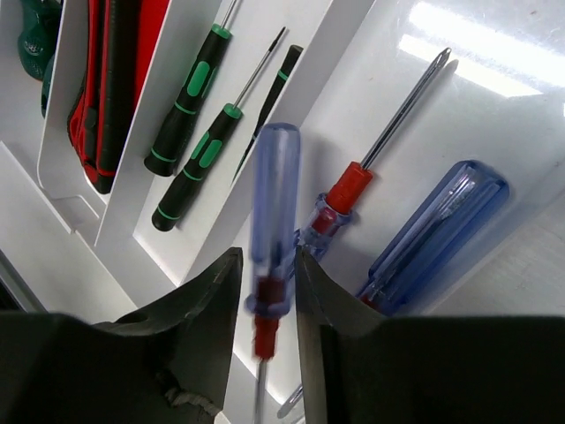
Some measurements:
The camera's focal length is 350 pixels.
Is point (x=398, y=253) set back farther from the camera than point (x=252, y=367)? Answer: no
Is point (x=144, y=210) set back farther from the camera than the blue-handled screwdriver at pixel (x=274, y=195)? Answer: yes
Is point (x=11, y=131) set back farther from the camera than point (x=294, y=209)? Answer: yes
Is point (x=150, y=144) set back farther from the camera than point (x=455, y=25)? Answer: yes
